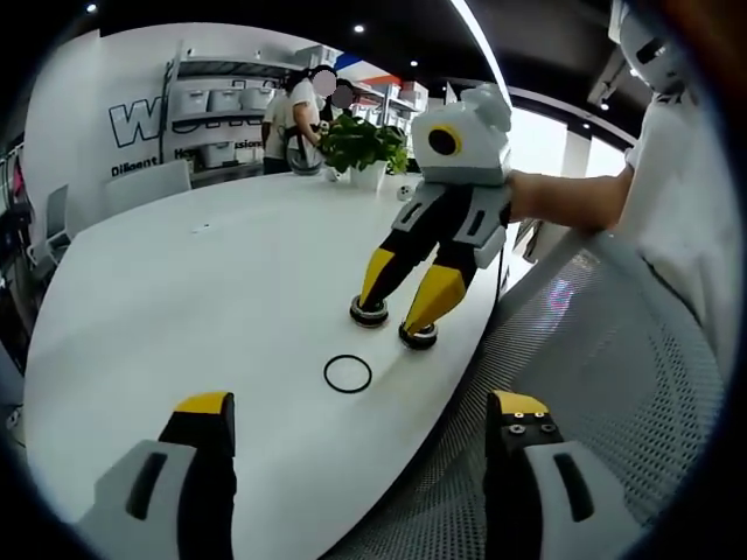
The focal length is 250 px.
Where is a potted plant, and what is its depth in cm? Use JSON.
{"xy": [356, 146], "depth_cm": 81.8}
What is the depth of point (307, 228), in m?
0.51
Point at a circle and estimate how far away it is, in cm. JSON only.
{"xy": [351, 373], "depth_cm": 21.8}
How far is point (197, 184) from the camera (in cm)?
176.3
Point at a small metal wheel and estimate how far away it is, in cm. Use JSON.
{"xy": [369, 320], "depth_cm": 26.8}
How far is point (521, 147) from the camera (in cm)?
399.9
